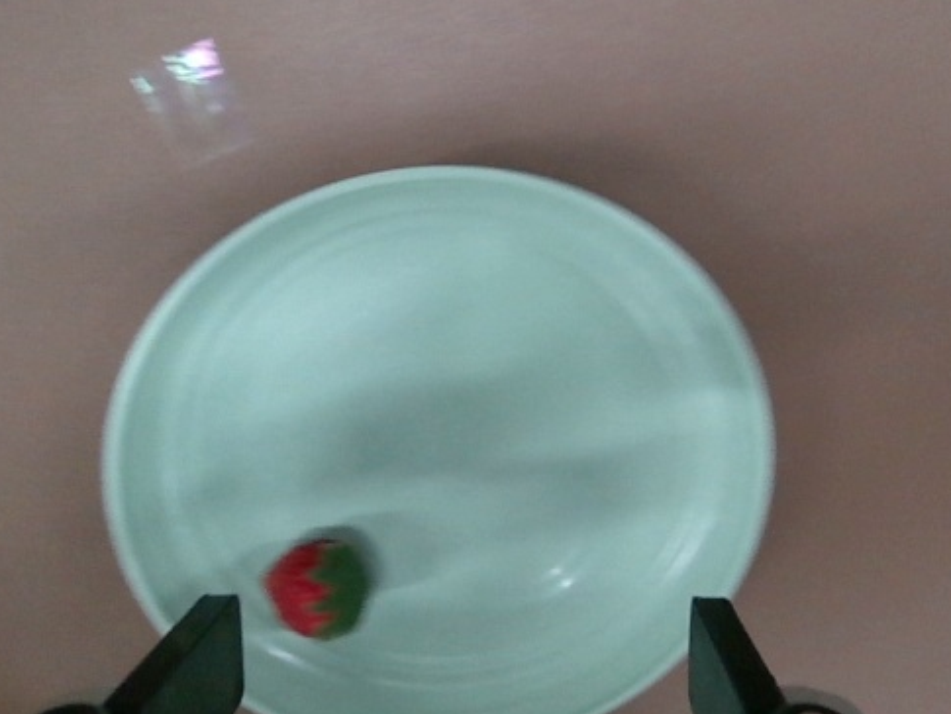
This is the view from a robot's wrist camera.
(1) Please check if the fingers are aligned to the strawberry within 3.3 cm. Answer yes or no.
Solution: No
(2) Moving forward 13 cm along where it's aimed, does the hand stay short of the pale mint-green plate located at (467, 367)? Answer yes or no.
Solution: No
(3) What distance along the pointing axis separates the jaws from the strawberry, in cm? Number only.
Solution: 6.2
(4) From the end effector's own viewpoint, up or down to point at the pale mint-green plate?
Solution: up
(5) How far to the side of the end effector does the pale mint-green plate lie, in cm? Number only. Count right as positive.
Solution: -0.5
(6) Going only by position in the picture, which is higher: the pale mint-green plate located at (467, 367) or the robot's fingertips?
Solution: The pale mint-green plate located at (467, 367)
